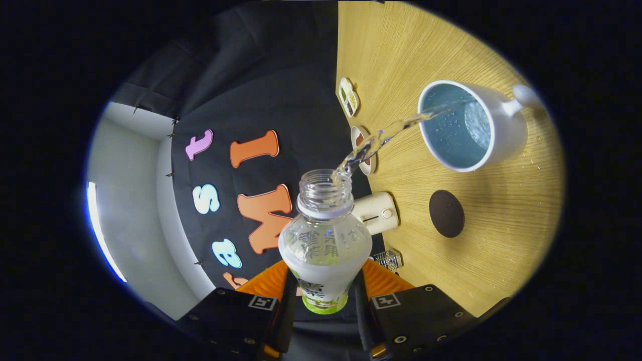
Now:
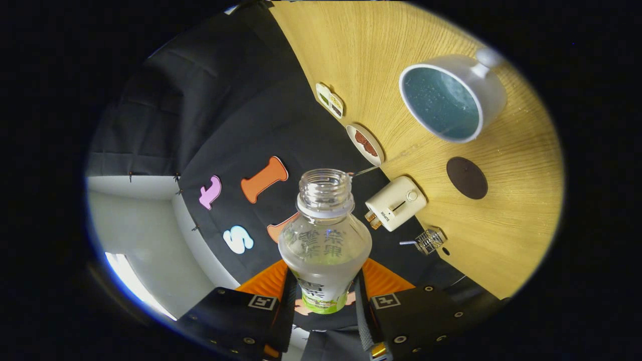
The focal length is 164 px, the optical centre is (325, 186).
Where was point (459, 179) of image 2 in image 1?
[438, 213]
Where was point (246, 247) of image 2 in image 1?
[210, 209]
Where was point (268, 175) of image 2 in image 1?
[259, 146]
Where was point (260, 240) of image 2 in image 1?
[225, 206]
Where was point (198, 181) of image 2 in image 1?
[193, 131]
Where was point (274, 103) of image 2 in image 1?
[297, 82]
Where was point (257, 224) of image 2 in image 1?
[230, 189]
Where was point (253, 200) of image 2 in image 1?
[235, 165]
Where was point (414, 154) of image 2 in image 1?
[405, 174]
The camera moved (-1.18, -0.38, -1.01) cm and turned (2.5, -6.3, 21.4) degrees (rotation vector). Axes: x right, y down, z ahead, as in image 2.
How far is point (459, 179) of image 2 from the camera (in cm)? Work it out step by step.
Match in image 1: (438, 213)
Lens distortion: too large to triangulate
Depth ≈ 23.8 cm
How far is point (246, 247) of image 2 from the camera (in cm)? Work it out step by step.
Match in image 1: (210, 209)
Lens distortion: too large to triangulate
Depth ≈ 87.1 cm
